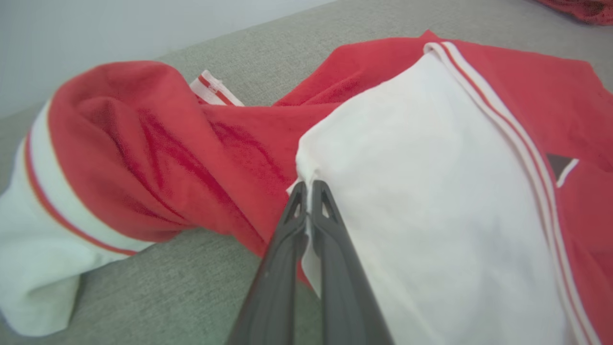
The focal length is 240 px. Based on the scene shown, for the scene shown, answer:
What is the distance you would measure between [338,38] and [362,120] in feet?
0.451

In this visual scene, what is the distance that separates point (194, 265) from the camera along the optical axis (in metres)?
0.104

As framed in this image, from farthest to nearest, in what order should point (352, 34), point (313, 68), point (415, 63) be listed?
1. point (352, 34)
2. point (313, 68)
3. point (415, 63)

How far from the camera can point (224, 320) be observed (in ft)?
0.306

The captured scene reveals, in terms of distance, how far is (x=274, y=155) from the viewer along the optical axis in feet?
0.413

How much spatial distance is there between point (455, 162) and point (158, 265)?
0.144 m

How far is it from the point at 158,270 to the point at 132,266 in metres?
0.013

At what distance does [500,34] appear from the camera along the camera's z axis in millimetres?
224

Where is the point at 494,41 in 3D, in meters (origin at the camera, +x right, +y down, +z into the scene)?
(0.181, -0.120, 0.215)

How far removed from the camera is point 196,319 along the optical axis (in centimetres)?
9.3

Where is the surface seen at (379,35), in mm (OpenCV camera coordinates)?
(70, -126, 220)

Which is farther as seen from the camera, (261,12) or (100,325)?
(261,12)

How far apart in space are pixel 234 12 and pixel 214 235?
0.376 meters

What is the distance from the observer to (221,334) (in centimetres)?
9.1

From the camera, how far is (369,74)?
0.459 feet

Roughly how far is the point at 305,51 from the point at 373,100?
0.109 metres

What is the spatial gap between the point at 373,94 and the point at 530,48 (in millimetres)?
211

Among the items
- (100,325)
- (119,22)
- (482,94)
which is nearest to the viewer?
(100,325)

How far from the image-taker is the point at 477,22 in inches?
9.40

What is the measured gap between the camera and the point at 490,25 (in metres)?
0.236

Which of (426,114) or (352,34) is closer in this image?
(426,114)

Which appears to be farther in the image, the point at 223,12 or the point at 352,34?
the point at 223,12

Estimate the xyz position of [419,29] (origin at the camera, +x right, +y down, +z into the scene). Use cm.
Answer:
(11.2, -13.5, 22.5)
